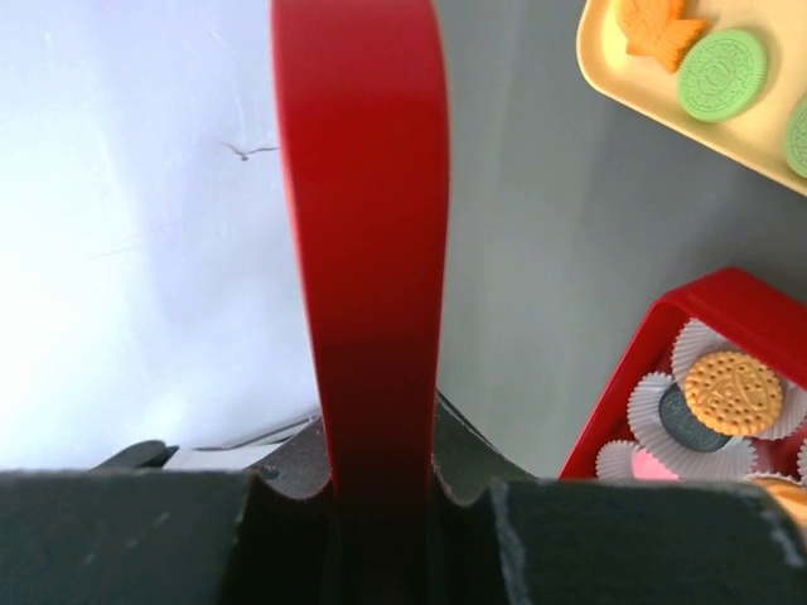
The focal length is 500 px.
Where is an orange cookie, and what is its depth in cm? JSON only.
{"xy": [733, 391], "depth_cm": 27.9}
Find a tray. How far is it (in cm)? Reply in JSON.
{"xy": [634, 81], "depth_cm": 30.5}
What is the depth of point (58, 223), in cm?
62.4
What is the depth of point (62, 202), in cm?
61.4
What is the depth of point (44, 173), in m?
0.589
